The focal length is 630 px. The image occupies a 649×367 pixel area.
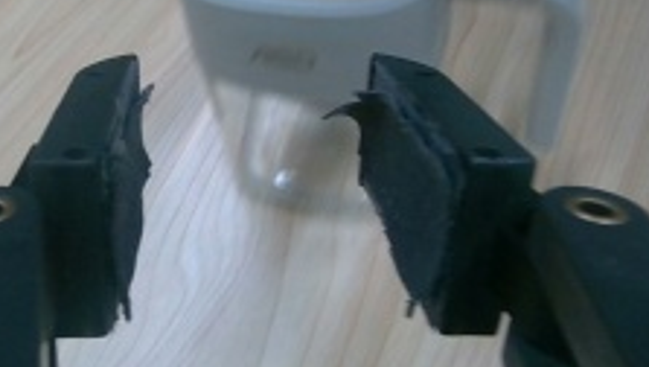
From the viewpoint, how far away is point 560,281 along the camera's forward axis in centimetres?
7.2

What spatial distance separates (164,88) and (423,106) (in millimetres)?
195

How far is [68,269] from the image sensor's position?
0.258 feet

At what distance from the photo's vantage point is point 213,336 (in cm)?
21.3

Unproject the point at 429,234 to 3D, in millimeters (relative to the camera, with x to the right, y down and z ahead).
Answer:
(13, 6, 89)

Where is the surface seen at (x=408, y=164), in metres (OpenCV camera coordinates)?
(0.011, -0.003, 0.093)

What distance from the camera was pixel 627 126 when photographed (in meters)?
0.25

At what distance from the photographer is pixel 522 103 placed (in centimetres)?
25.6

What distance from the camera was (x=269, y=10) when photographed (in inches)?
5.84

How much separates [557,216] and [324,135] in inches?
7.00

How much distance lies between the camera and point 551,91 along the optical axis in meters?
0.19

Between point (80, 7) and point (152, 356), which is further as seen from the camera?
point (80, 7)

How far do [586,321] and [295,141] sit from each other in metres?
0.19

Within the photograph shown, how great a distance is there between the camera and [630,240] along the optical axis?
74mm

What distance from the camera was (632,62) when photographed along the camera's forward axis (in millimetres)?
263

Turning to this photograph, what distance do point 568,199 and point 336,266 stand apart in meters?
0.15

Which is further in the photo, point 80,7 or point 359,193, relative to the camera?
point 80,7

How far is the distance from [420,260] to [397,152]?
16 millimetres

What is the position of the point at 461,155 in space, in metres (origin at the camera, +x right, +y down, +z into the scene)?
(0.016, -0.004, 0.082)

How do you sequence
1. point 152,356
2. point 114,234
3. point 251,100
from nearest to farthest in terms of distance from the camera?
point 114,234 → point 152,356 → point 251,100

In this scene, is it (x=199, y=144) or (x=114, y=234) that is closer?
(x=114, y=234)

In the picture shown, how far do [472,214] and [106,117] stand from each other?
50 millimetres

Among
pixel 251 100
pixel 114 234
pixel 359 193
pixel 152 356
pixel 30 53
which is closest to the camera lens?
pixel 114 234
